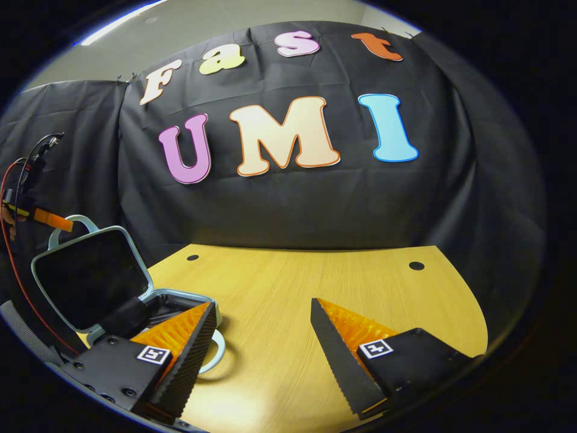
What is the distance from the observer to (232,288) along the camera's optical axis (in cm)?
53.5

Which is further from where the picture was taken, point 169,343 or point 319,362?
point 319,362

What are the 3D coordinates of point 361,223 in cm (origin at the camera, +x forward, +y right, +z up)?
(69.2, 27.7, -2.8)

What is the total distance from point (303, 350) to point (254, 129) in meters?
0.78

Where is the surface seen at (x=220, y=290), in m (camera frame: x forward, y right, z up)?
(0.525, -0.201, -0.258)

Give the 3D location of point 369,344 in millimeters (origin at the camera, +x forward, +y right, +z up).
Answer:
(72, 45, -73)

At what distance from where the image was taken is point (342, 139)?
63.0cm

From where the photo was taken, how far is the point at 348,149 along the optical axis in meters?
0.64

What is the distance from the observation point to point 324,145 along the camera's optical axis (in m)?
0.64

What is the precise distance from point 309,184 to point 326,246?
10.92 inches

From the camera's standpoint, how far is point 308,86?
591 millimetres

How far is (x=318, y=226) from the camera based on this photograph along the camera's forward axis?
722mm

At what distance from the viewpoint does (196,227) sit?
0.82m

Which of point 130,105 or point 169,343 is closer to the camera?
point 169,343

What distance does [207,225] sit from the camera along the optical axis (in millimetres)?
798

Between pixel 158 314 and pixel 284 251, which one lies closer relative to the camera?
pixel 158 314

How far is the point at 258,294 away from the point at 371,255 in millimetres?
436

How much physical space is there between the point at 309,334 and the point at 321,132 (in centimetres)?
69.8

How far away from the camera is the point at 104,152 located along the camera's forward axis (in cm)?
66.3

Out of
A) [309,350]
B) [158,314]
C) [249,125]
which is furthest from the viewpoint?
[249,125]

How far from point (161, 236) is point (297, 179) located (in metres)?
0.78

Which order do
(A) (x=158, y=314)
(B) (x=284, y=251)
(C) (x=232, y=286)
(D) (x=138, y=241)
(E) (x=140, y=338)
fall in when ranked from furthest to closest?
(D) (x=138, y=241) > (B) (x=284, y=251) > (C) (x=232, y=286) > (A) (x=158, y=314) > (E) (x=140, y=338)

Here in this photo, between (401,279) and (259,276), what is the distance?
0.46m
